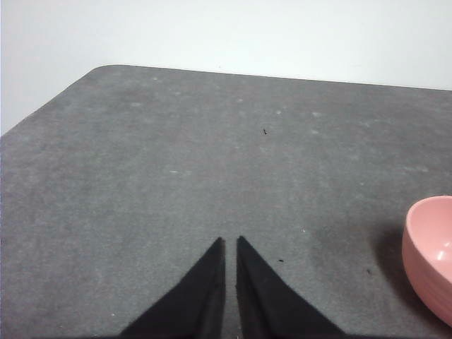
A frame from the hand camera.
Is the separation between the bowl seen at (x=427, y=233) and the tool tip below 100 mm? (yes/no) no
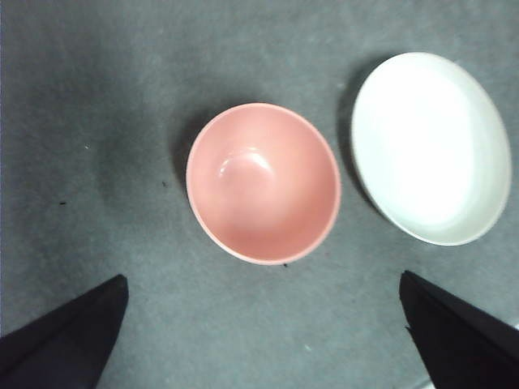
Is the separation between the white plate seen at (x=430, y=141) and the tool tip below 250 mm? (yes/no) no
